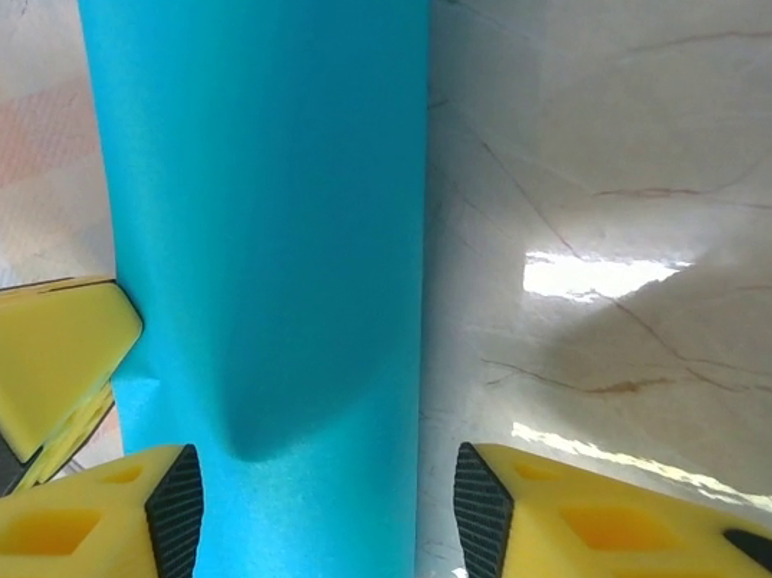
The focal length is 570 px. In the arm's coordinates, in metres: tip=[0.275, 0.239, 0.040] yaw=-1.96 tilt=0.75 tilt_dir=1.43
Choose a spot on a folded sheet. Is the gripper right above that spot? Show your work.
Folded sheet: at (268, 173)
Going straight down, the gripper lands at: (400, 399)
Error right in the picture: about -0.025 m
Error up in the picture: about 0.040 m
Picture right, in the arm's axes = (cos(yaw), sin(yaw)) = (cos(-1.96), sin(-1.96)) = (-0.379, -0.925)
Picture up, in the arm's axes = (-sin(yaw), cos(yaw)) = (0.925, -0.379)
Move = error right * picture right + error up * picture up = -0.025 * (-0.379, -0.925) + 0.040 * (0.925, -0.379) = (0.046, 0.008) m
Target = tip + move = (0.275, 0.239) + (0.046, 0.008) = (0.321, 0.247) m
Length of the move = sqrt(0.046^2 + 0.008^2) = 0.047 m
Lined up (within 0.02 m)? 0.047 >= 0.02, so no
